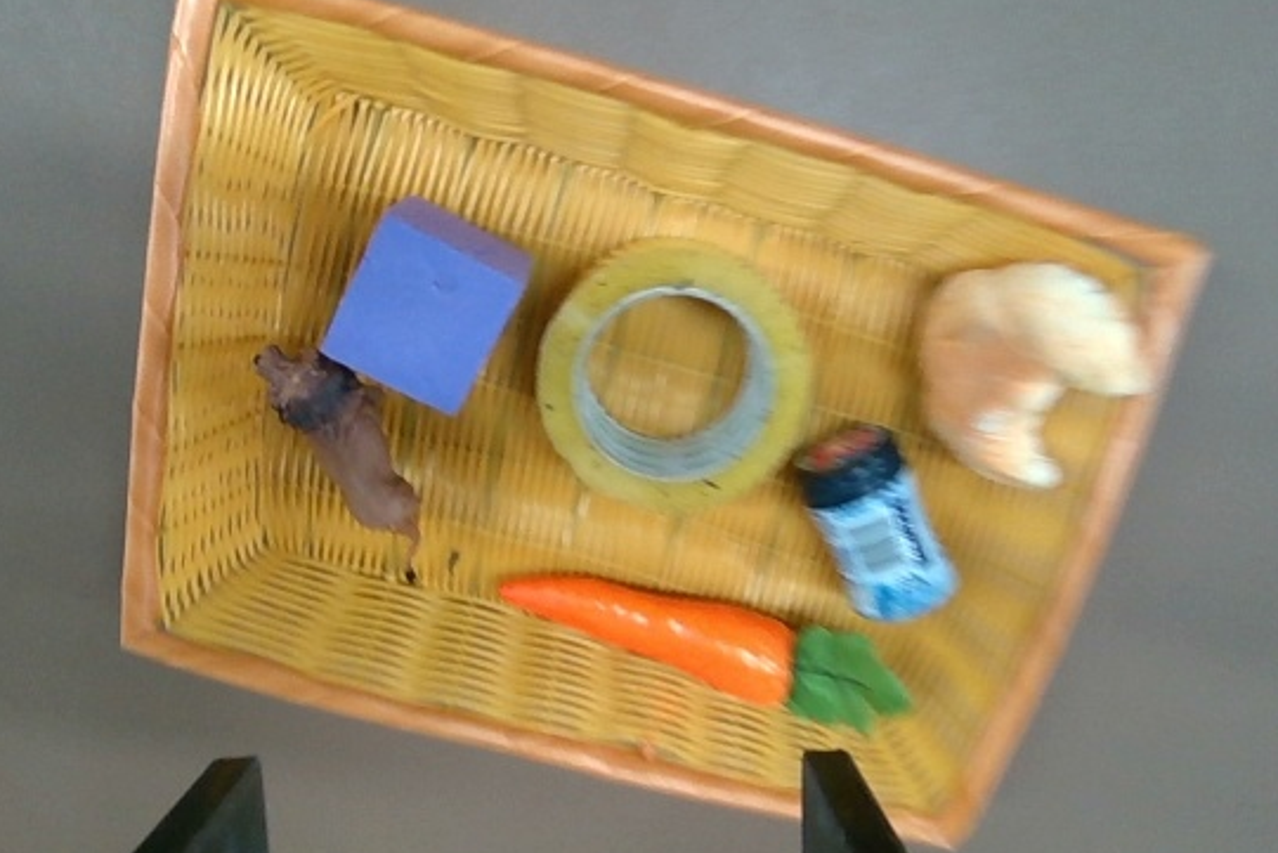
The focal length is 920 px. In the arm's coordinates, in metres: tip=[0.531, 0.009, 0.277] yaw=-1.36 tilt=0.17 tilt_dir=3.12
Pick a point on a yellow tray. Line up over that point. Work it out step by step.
Yellow tray: pixel (320, 105)
Going straight down, the gripper lands at: (584, 427)
Gap right in the picture ≈ -0.112 m
Gap up in the picture ≈ 0.130 m
Picture right, in the arm's axes = (cos(yaw), sin(yaw)) = (cos(-1.36), sin(-1.36)) = (0.209, -0.978)
Picture up, in the arm's axes = (-sin(yaw), cos(yaw)) = (0.978, 0.209)
Move = gap right × picture right + gap up × picture up = -0.112 × (0.209, -0.978) + 0.130 × (0.978, 0.209) = (0.104, 0.137) m
Target = tip + move = (0.531, 0.009) + (0.104, 0.137) = (0.635, 0.146) m
Distance to move = √(0.104² + 0.137²) = 0.172 m
Lined up to begin with (within 0.02 m)? 0.172 ≥ 0.02, so no
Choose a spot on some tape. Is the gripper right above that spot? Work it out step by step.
Tape: pixel (709, 466)
Going straight down, the gripper lands at: (584, 427)
Gap right in the picture ≈ 0.053 m
Gap up in the picture ≈ -0.021 m
Picture right, in the arm's axes = (cos(yaw), sin(yaw)) = (cos(-1.36), sin(-1.36)) = (0.209, -0.978)
Picture up, in the arm's axes = (-sin(yaw), cos(yaw)) = (0.978, 0.209)
Move = gap right × picture right + gap up × picture up = 0.053 × (0.209, -0.978) + (-0.021) × (0.978, 0.209) = (-0.009, -0.056) m
Target = tip + move = (0.531, 0.009) + (-0.009, -0.056) = (0.522, -0.047) m
Distance to move = √((-0.009)² + (-0.056)²) = 0.057 m
Lined up (within 0.02 m)? 0.057 ≥ 0.02, so no
